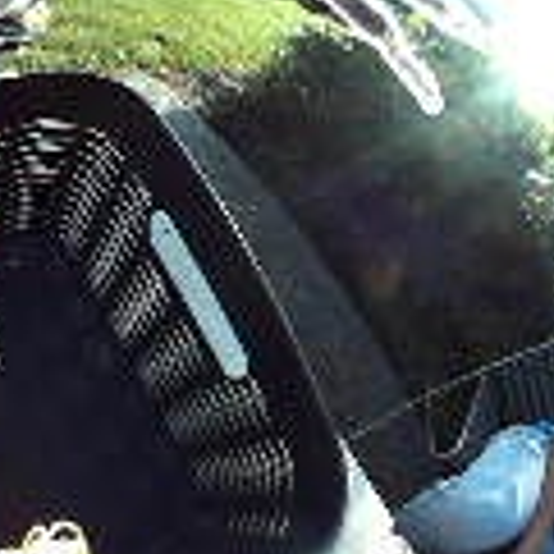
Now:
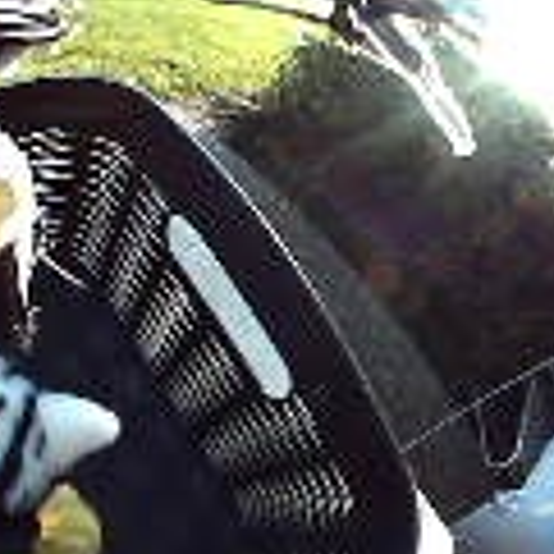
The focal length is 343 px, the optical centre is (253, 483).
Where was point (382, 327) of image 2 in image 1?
[344, 318]
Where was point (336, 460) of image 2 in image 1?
[281, 433]
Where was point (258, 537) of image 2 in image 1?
[211, 501]
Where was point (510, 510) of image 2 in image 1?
[448, 496]
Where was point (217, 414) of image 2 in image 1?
[182, 391]
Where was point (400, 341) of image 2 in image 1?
[360, 332]
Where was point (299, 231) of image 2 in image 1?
[273, 216]
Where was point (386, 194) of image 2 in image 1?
[360, 188]
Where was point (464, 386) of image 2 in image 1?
[417, 379]
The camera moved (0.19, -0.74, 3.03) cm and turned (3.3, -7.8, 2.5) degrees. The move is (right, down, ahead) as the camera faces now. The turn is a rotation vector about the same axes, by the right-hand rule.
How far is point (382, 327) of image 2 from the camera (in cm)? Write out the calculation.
Same point in image 1: (344, 318)
Lens distortion: too large to triangulate
Estimated depth ≈ 111.2 cm
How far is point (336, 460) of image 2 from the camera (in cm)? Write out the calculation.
Same point in image 1: (281, 433)
Lens distortion: small
Corrected for the turn = (281, 433) rotated by (-3.3, 7.8, -2.5) degrees = (327, 450)
Disparity in y = 450 − 460 = -10 px
Pixels from centre = 450 − 483 = -33 px
Depth = (focal length × move down − pixels from centre × move ahead) ÷ disparity = (343 × (-0.74) − (-33) × 3.03) ÷ (-10) = (-253.82 − (-99.99)) ÷ (-10) = -153.83 ÷ (-10) = 15.4 cm
